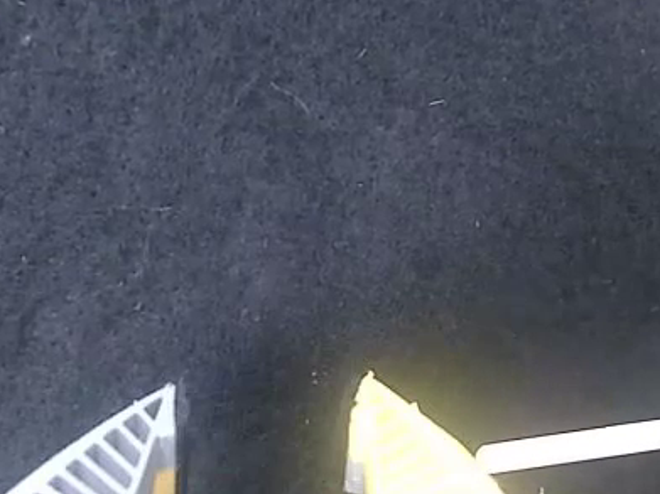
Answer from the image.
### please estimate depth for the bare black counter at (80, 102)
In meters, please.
Roughly 0.150 m

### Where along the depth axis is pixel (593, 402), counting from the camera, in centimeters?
Roughly 16.0 cm

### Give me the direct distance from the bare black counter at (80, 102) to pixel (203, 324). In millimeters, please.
Roughly 50 mm

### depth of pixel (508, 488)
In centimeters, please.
Roughly 15.6 cm

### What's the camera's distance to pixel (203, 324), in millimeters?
Roughly 148 mm

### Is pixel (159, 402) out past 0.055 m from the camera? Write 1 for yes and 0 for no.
1

